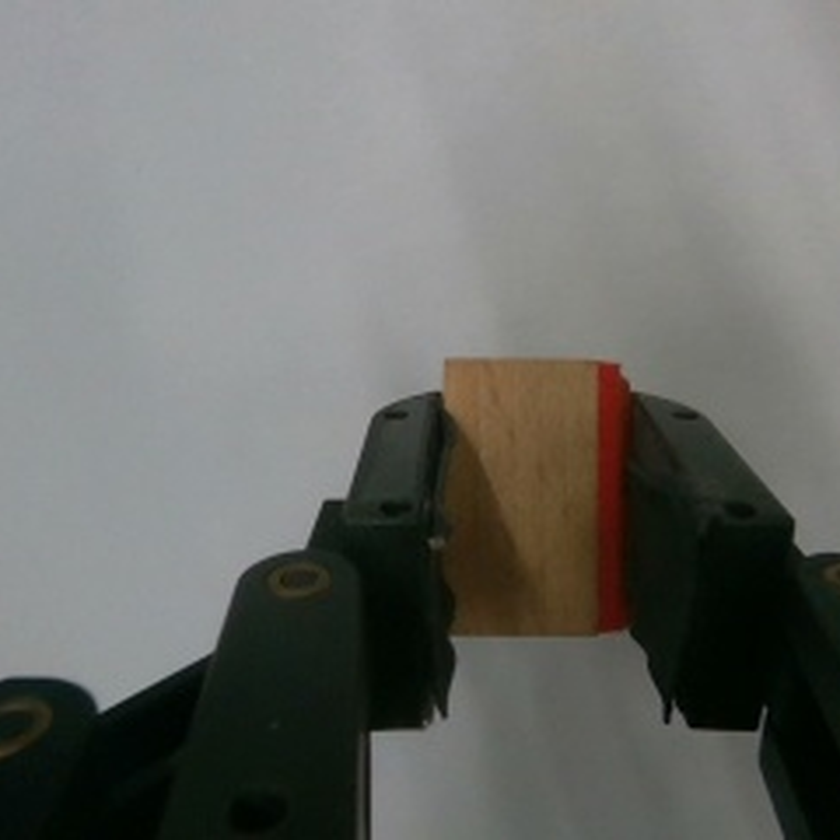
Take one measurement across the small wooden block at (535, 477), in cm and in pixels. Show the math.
True span: about 3.4 cm
Edges: (535, 362), (535, 635)
Span in pixels = 635 - 362 = 273 px
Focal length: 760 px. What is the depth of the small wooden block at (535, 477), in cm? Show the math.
Depth = focal length * true span / span in pixels = 760 * 3.4 / 273 = 9.5 cm
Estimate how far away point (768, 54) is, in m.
0.17
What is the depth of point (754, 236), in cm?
16.4
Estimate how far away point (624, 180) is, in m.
0.17
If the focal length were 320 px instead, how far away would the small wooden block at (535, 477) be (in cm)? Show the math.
Depth = focal length * true span / span in pixels = 320 * 3.4 / 273 = 4.0 cm
